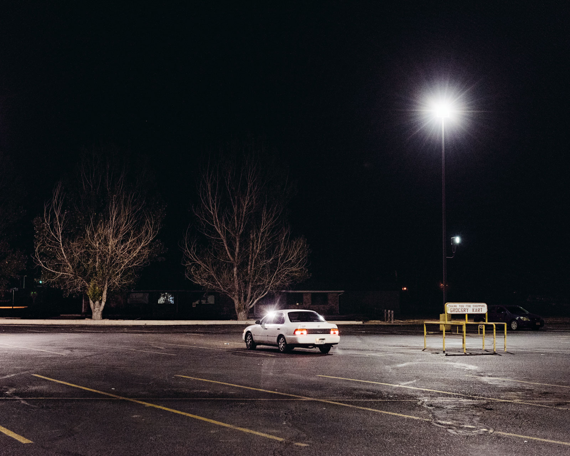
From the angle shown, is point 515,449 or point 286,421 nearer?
point 515,449

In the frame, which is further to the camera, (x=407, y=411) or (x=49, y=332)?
(x=49, y=332)

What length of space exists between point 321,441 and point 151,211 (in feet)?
127

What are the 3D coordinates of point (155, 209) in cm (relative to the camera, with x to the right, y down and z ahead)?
(-1000, -146, 4425)

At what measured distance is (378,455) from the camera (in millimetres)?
6375

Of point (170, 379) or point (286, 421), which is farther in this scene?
point (170, 379)

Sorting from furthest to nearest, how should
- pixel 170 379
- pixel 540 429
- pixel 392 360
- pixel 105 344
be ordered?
pixel 105 344 > pixel 392 360 > pixel 170 379 > pixel 540 429

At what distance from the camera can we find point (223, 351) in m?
18.1

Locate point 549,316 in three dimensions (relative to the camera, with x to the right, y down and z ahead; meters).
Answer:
(23.88, 7.97, 51.53)

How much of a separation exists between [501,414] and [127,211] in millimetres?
37119

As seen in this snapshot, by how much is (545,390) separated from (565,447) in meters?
4.29

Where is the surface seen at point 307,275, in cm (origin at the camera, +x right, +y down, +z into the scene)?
(178, 370, 4425)

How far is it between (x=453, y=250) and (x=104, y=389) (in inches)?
1137

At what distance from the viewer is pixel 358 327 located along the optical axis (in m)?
34.4

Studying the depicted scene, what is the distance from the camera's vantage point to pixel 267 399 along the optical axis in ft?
31.9

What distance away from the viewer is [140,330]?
3006 centimetres

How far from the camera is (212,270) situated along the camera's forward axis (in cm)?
4166

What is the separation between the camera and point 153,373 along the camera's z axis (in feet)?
42.2

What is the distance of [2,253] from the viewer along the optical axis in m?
47.4

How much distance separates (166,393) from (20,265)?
137 feet

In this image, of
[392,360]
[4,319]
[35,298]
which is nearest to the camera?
[392,360]

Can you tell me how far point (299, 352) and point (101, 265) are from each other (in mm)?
26206

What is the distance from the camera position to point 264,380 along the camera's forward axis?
467 inches
